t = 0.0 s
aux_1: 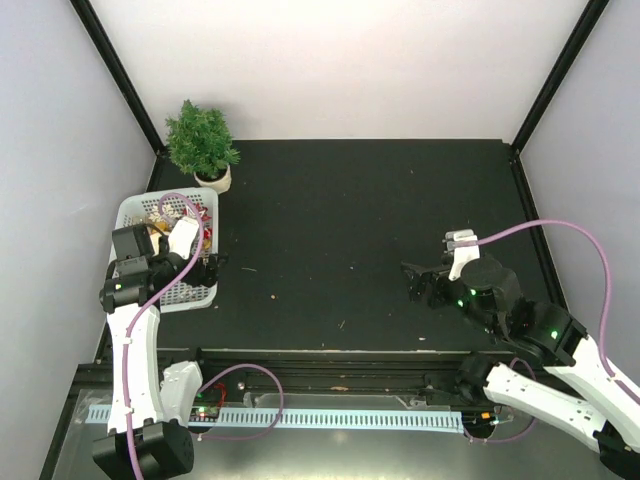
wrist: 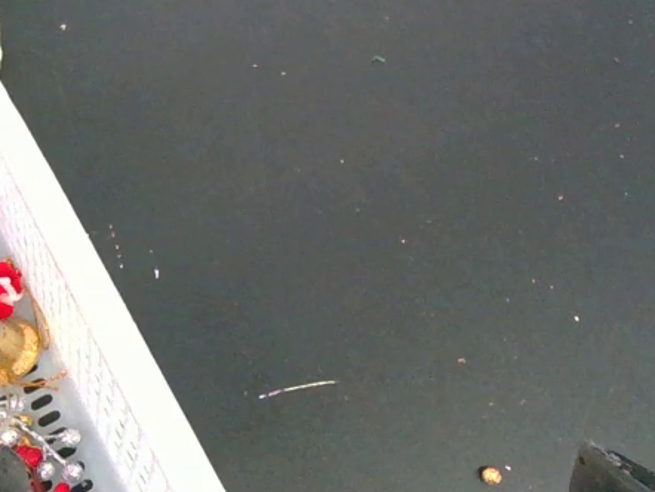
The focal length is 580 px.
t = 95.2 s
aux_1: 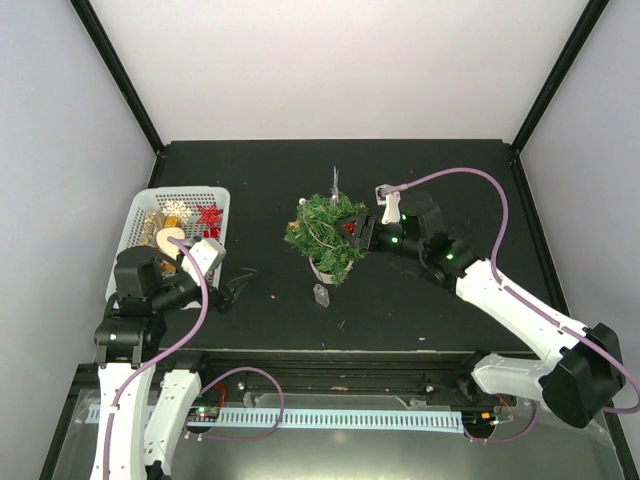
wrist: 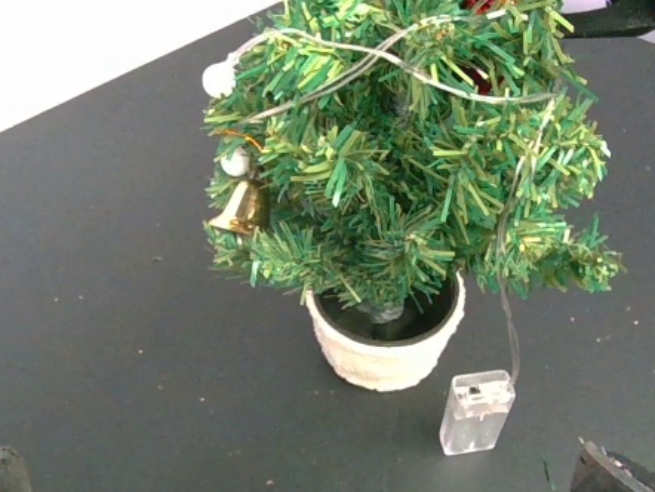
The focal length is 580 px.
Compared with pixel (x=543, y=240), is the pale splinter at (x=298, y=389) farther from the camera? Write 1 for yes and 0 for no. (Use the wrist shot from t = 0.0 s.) 0
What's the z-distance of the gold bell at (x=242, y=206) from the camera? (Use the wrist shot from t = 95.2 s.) 0.293 m
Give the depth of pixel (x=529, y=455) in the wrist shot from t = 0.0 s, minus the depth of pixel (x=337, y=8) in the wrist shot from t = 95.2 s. 0.050 m
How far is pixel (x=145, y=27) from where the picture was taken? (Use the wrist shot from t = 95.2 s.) 0.710 m
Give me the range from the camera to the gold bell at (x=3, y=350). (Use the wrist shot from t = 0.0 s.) 0.266 m
